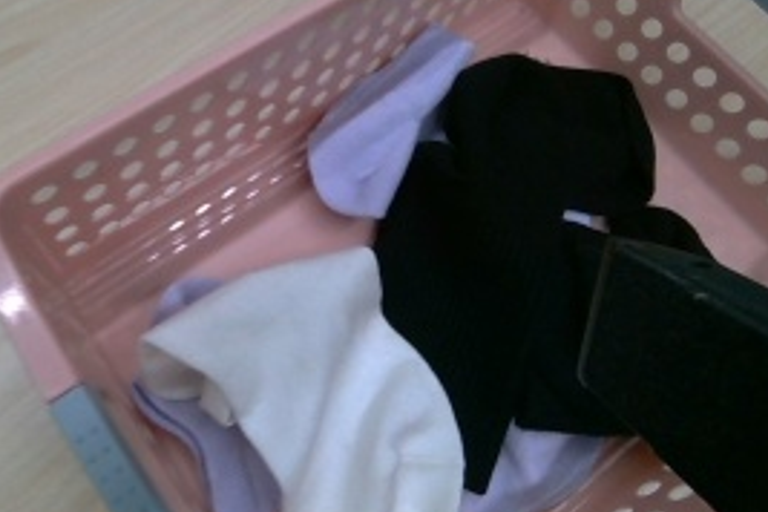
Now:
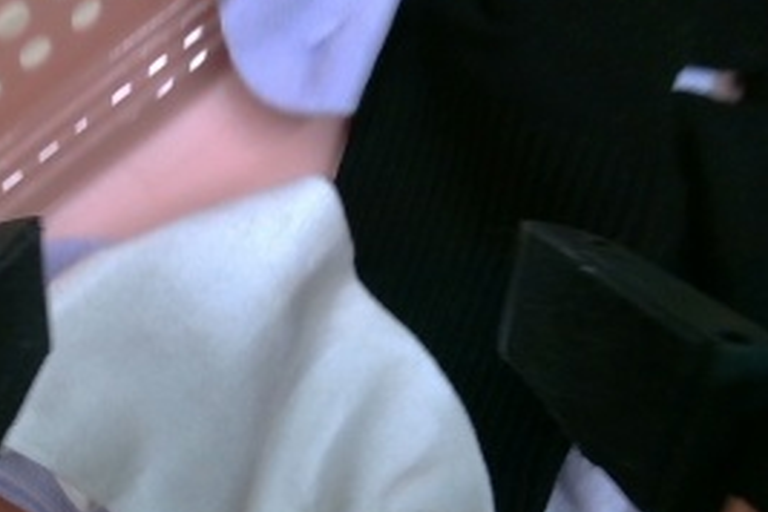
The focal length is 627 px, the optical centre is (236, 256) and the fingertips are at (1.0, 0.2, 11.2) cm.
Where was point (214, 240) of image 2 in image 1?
[309, 271]
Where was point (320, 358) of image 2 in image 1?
[360, 357]
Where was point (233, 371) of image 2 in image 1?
[318, 346]
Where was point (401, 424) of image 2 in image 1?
[407, 398]
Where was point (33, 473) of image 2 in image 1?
[184, 406]
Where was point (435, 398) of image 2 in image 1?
[427, 384]
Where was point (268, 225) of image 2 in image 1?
[339, 268]
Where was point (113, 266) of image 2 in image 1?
[255, 280]
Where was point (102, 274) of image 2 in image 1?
[250, 284]
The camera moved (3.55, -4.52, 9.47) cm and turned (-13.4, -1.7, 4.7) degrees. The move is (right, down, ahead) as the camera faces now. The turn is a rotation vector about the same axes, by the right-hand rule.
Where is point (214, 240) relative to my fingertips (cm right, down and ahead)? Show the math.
Same point in image 1: (309, 271)
Lens distortion: small
Without the rotation = (309, 271) rotated by (13.4, 1.7, -4.7) degrees = (325, 115)
Disparity in y = 115 - 240 = -125 px
Pixels from centre = 115 - 256 = -141 px
Depth = (focal length · move down - pixels from centre · move ahead) / disparity = (627 · (-4.52) - (-141) · 9.47) / (-125) = (-2834.04 - (-1335.27)) / (-125) = -1498.77 / (-125) = 12.0 cm
Right of the camera = (x - centre x) · depth / focal length = (214 - 236) · 12.0 / 627 = -0.4 cm
Down from the camera = (y - centre y) · depth / focal length = (240 - 256) · 12.0 / 627 = -0.3 cm
Offset = (right, down, depth) - fingertips = (-0.4, -0.3, 12.0) - (1.0, 0.2, 11.2) = (-1.4, -0.5, 0.8) cm
Between the fingers? maybe
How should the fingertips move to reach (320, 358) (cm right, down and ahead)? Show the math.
Same point in image 1: (360, 357)
Lens distortion: small
Without the rotation = (360, 357) rotated by (13.4, 1.7, -4.7) degrees = (380, 198)
Disparity in y = 198 - 358 = -160 px
Pixels from centre = 198 - 256 = -58 px
Depth = (focal length · move down - pixels from centre · move ahead) / disparity = (627 · (-4.52) - (-58) · 9.47) / (-160) = (-2834.04 - (-549.26)) / (-160) = -2284.78 / (-160) = 14.3 cm
Right of the camera = (x - centre x) · depth / focal length = (320 - 236) · 14.3 / 627 = 1.9 cm
Down from the camera = (y - centre y) · depth / focal length = (358 - 256) · 14.3 / 627 = 2.3 cm
Offset = (right, down, depth) - fingertips = (1.9, 2.3, 14.3) - (1.0, 0.2, 11.2) = (0.9, 2.1, 3.1) cm
Between the fingers? no
